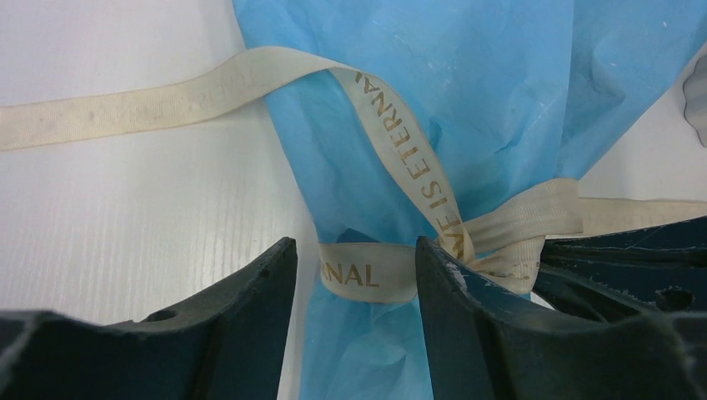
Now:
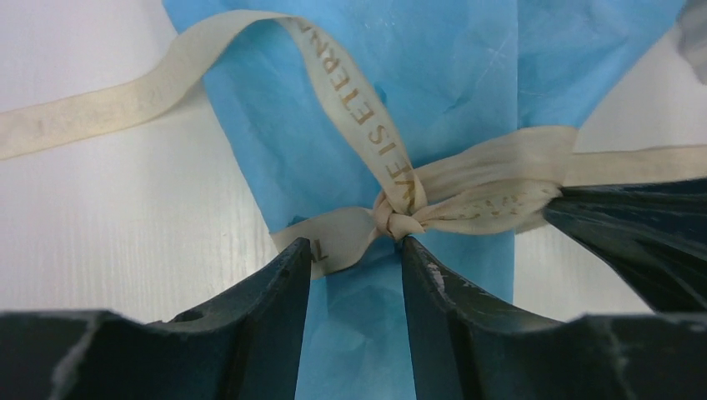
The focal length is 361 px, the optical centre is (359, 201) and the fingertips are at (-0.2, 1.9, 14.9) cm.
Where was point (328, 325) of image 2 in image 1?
[363, 337]
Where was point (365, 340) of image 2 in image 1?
[405, 354]
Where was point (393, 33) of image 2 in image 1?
[453, 76]
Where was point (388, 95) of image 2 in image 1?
[442, 129]
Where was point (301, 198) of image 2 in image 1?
[355, 213]
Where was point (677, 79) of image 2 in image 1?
[681, 140]
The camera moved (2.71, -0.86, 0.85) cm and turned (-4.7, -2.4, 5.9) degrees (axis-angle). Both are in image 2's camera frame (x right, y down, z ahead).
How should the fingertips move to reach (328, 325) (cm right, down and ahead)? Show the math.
Match in image 1: (363, 337)
Lens distortion: small
With the camera's turn undone = (363, 337) rotated by (4.7, 2.4, -5.9) degrees = (390, 303)
Parallax in x = 390 − 328 = 62 px
Pixels from centre = 390 − 359 = 31 px
Depth = (focal length × move right − pixels from centre × move ahead) ÷ parallax = (361 × 2.71 − 31 × 0.85) ÷ 62 = (978.31 − 26.35) ÷ 62 = 951.96 ÷ 62 = 15.4 cm
Right of the camera = (x − centre x) × depth ÷ focal length = (328 − 359) × 15.4 ÷ 361 = -1.3 cm
Down from the camera = (y − centre y) × depth ÷ focal length = (325 − 201) × 15.4 ÷ 361 = 5.3 cm
Offset = (right, down, depth) − fingertips = (-1.3, 5.3, 15.4) − (-0.2, 1.9, 14.9) = (-1.1, 3.4, 0.5) cm
Would closing now pinch that exact spot? no
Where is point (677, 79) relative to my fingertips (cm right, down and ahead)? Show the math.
Match in image 1: (681, 140)
Lens distortion: small
With the camera's turn undone = (681, 140) rotated by (4.7, 2.4, -5.9) degrees = (707, 70)
Parallax in x = 707 − 677 = 30 px
Pixels from centre = 707 − 359 = 348 px
Depth = (focal length × move right − pixels from centre × move ahead) ÷ parallax = (361 × 2.71 − 348 × 0.85) ÷ 30 = (978.31 − 295.8) ÷ 30 = 682.51 ÷ 30 = 22.8 cm
Right of the camera ≈ 20.3 cm
Down from the camera ≈ -7.7 cm
Offset = (right, down, depth) − fingertips = (20.3, -7.7, 22.8) − (-0.2, 1.9, 14.9) = (20.5, -9.6, 7.9) cm
Would closing now pinch that exact spot? no
